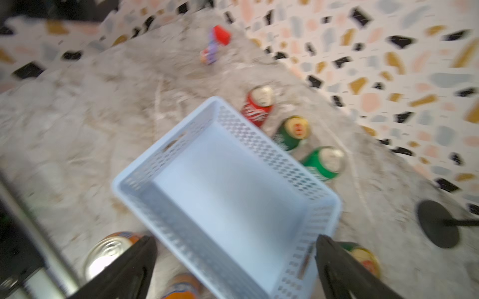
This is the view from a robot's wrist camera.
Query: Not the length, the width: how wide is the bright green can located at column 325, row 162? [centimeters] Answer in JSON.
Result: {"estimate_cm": 7.5}
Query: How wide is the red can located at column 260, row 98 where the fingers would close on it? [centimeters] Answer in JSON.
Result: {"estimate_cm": 6.0}
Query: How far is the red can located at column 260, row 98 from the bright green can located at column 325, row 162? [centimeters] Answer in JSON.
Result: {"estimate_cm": 18.0}
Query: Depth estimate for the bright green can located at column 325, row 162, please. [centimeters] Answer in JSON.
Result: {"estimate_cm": 33.0}
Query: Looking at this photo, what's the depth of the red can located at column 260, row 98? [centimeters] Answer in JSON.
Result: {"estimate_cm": 36.4}
